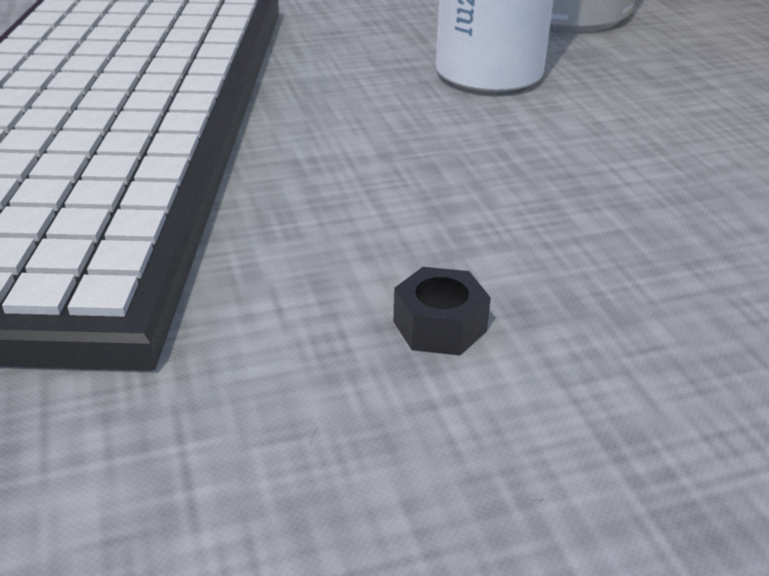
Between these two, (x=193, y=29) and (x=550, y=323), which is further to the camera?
(x=193, y=29)

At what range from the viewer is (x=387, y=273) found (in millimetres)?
297

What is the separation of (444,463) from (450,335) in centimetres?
4.4

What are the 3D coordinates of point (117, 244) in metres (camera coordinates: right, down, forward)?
(-0.085, -0.014, 0.278)

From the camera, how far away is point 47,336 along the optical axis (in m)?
0.247

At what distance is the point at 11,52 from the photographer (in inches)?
15.96

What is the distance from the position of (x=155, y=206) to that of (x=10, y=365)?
0.242 feet

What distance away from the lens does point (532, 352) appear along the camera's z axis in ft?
0.870

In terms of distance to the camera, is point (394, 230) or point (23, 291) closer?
point (23, 291)

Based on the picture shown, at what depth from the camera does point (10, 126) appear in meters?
0.347

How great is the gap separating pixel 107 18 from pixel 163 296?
0.240 metres

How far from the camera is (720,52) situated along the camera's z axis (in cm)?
46.5

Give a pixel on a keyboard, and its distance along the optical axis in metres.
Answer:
(113,167), 0.319 metres

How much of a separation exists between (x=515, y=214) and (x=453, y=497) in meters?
0.140

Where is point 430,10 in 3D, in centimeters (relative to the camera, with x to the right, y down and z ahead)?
(2.7, -16.3, 51.1)

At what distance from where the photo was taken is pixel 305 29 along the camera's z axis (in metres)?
0.482

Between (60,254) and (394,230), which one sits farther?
(394,230)

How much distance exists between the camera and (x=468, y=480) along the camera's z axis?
22.4 cm
